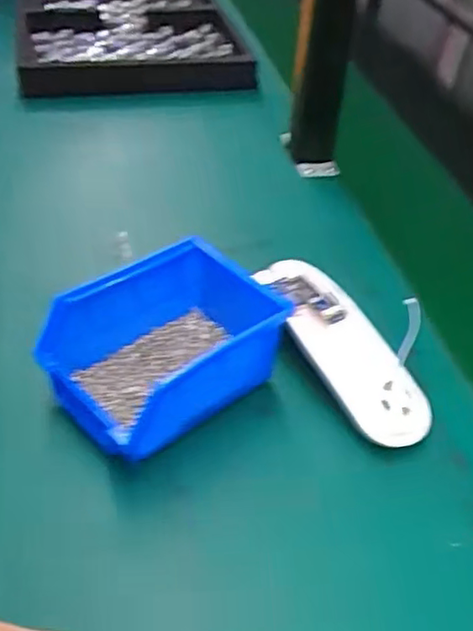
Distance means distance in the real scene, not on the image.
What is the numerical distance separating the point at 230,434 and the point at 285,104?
499 mm

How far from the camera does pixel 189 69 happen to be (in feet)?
2.743

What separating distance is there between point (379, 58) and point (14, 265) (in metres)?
0.915

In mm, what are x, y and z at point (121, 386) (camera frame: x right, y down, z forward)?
(-78, 49, 439)

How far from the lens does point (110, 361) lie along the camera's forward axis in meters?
0.460

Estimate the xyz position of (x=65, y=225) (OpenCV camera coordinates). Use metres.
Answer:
(-0.159, -0.083, 0.618)

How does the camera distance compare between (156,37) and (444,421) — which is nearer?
(444,421)

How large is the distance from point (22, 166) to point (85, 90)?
22.3cm

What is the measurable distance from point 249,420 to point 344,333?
0.092 metres

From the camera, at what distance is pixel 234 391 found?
432mm

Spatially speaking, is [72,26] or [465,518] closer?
[465,518]

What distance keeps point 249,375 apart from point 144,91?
0.532 metres

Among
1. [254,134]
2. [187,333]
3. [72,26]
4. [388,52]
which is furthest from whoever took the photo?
[388,52]

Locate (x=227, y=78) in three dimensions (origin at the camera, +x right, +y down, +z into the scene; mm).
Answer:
(-11, -297, 838)

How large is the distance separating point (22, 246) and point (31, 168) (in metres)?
0.123

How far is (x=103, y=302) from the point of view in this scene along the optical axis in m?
0.448

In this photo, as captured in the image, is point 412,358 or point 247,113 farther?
point 247,113

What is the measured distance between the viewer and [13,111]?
2.425 ft

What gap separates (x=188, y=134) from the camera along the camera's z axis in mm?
766

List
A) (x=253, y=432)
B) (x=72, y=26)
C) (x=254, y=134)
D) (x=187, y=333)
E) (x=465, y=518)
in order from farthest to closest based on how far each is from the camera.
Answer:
(x=72, y=26) > (x=254, y=134) > (x=187, y=333) > (x=253, y=432) > (x=465, y=518)

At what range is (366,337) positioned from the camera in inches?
17.93

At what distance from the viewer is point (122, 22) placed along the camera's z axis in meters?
0.990

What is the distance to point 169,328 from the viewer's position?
485 millimetres
